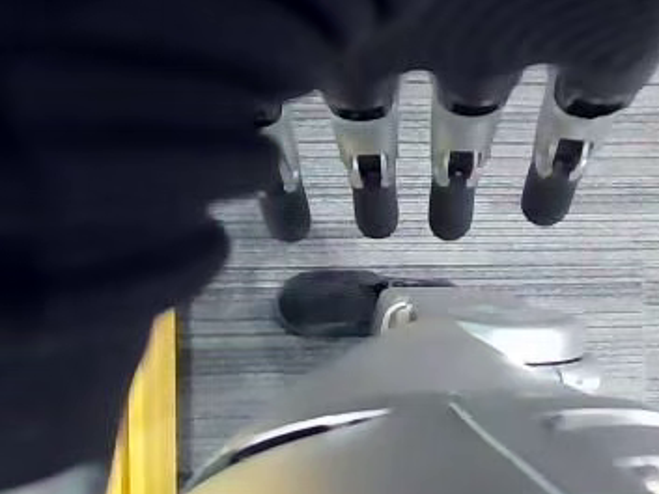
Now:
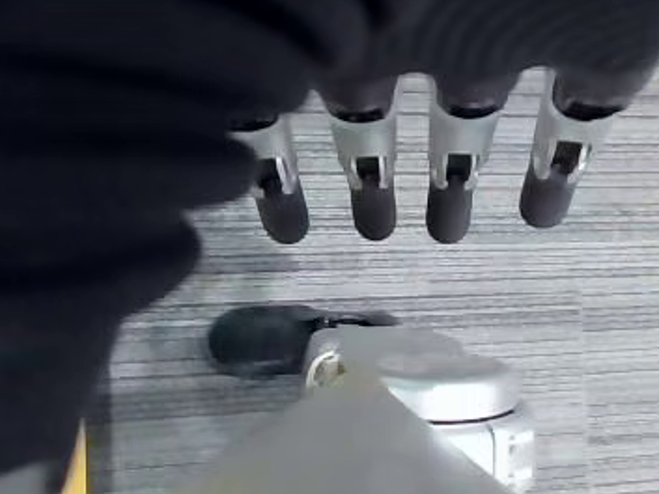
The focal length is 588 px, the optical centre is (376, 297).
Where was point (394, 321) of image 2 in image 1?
[457, 287]
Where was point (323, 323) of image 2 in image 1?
[388, 285]
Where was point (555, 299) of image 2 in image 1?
[617, 271]
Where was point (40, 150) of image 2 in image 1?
on the gripper
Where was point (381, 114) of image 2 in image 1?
on the gripper
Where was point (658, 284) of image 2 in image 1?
out of view
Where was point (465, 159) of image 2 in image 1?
on the gripper
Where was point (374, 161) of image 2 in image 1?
on the gripper
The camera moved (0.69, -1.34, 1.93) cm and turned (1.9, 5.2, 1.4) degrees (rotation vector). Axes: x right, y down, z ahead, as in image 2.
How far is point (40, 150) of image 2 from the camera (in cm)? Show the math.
Same point in image 1: it moves with the camera, so can't triangulate
Depth by eye ≈ 5.3 cm
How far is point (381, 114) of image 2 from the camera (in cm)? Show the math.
Same point in image 1: it moves with the camera, so can't triangulate
Depth by eye ≈ 14.9 cm
